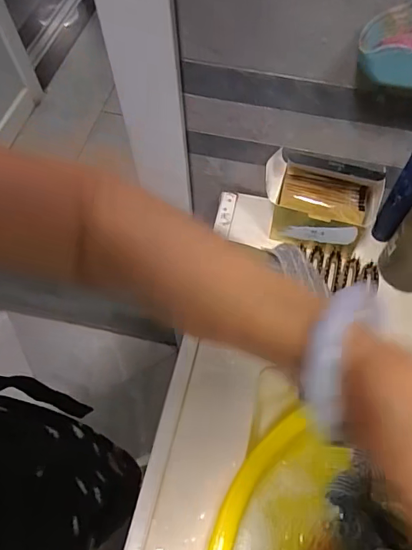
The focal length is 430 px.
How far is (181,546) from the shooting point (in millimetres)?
418

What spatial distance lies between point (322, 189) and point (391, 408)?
0.40 m

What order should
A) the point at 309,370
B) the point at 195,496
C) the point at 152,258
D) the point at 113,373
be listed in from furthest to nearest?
the point at 113,373, the point at 195,496, the point at 152,258, the point at 309,370

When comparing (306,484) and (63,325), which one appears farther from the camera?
(63,325)

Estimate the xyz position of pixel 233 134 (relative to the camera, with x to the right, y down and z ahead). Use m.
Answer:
(0.033, -0.167, 0.499)

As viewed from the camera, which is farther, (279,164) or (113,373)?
(113,373)

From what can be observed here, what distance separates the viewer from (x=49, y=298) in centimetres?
132.8

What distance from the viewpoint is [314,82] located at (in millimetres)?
412

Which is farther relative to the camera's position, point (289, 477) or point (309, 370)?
point (289, 477)

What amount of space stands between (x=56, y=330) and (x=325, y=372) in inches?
49.13

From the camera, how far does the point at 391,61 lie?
33.1cm

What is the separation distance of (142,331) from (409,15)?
3.606 ft

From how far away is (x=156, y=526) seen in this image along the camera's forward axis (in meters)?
0.43

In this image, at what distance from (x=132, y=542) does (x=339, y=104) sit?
47.2cm

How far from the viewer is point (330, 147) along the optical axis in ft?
1.58

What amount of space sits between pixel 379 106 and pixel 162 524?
46.2cm

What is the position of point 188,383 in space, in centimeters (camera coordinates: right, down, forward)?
(-1.8, 11.9, 49.2)

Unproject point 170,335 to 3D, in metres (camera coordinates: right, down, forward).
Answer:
(-0.100, 0.170, 1.263)

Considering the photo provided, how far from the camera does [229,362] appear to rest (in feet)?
1.63

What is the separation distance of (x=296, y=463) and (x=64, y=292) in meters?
0.98

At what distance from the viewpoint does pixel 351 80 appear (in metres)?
0.40

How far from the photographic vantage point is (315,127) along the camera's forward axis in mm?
463

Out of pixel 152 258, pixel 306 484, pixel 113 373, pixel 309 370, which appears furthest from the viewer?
pixel 113 373
